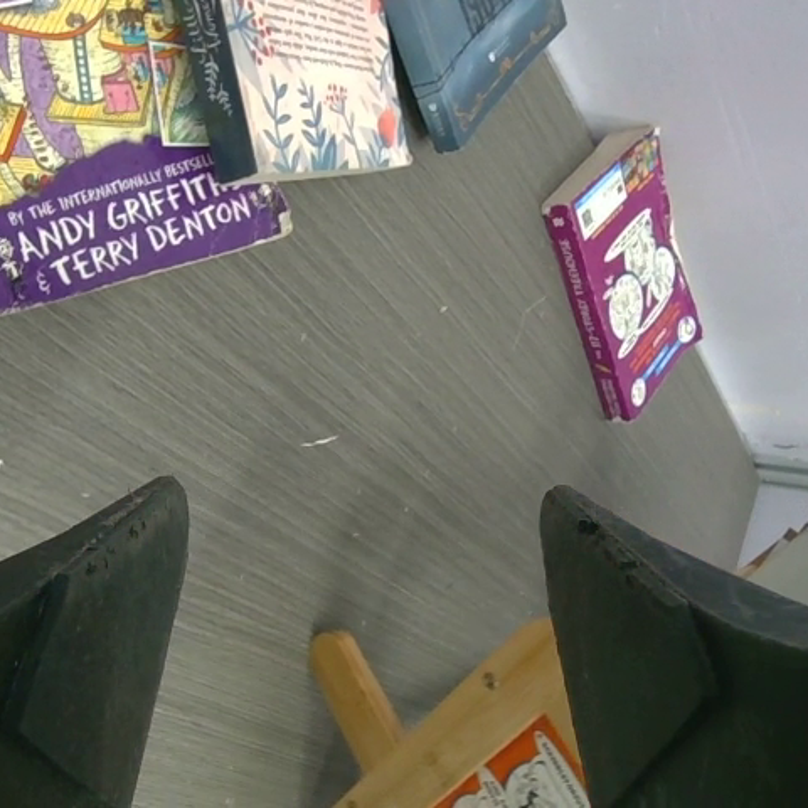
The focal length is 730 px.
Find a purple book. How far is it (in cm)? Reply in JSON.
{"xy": [608, 209], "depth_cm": 53.4}
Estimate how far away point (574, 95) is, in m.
0.56
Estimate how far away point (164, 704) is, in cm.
33.1
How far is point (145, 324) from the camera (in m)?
0.31
